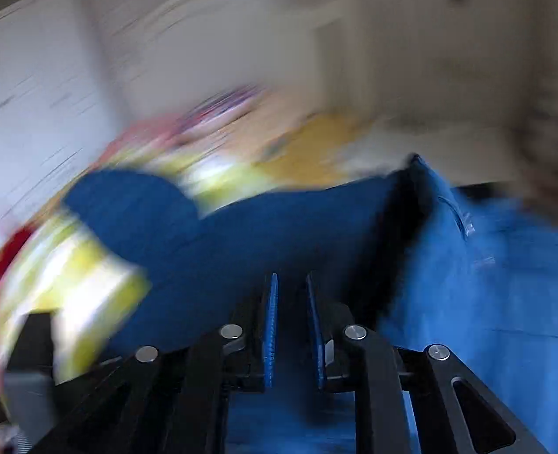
Q1. camera to point (509, 186) distance pls
In inches, please. Digits only.
A1. 19.6

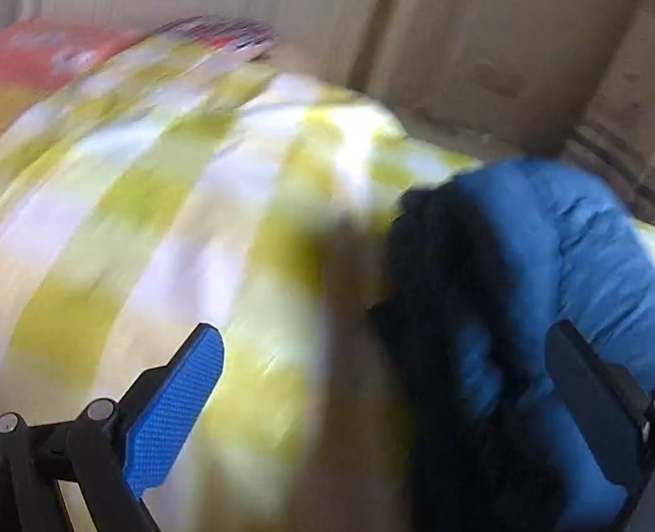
Q2. camera to point (189, 252) distance pls
In inches, please. Digits only.
A2. 10.0

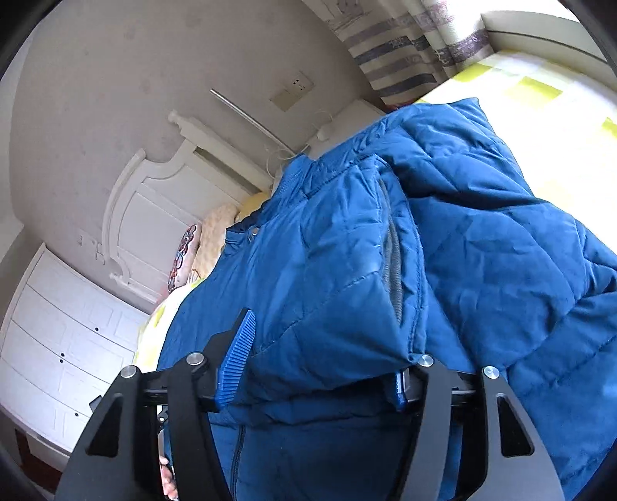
Q3. camera to point (341, 303) distance pls
In inches, please. Digits only.
A3. 3.3

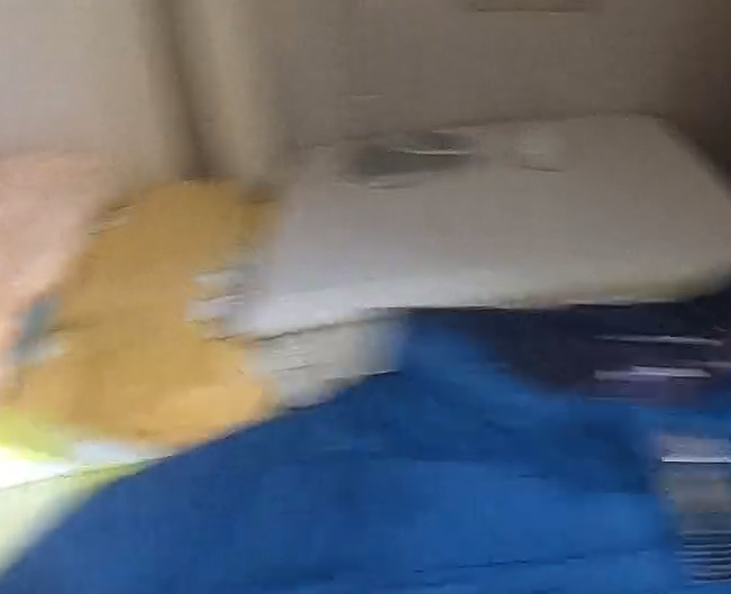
Q4. camera to point (361, 78) distance pls
In inches, please. Digits only.
A4. 35.6

